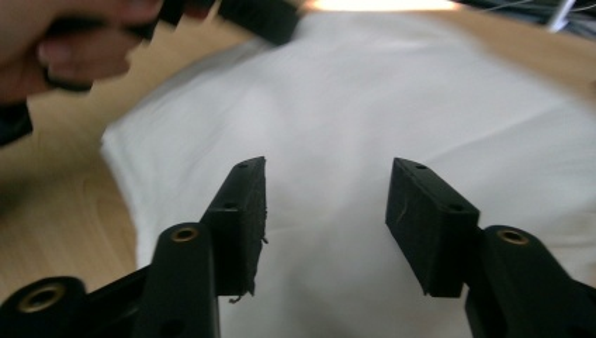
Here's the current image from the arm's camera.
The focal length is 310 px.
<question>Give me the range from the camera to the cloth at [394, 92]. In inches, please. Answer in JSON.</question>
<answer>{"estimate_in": 11.4}</answer>
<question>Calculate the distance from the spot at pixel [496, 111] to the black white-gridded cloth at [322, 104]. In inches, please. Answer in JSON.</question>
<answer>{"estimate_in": null}</answer>
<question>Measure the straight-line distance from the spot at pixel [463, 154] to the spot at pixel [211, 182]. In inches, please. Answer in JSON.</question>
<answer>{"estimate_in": 7.6}</answer>
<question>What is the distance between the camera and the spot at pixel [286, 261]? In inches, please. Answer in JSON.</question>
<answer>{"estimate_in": 7.3}</answer>
